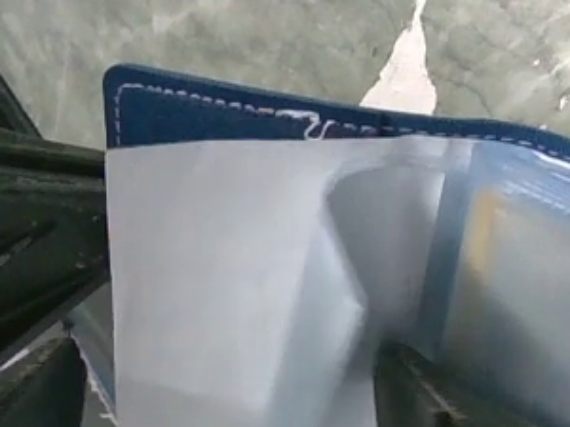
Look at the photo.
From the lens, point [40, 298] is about 19.1 cm away.
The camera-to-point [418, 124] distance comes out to 14.3 cm.
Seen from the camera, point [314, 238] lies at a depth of 13.5 cm.
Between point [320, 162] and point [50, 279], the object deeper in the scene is point [50, 279].
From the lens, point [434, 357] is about 13.7 cm away.
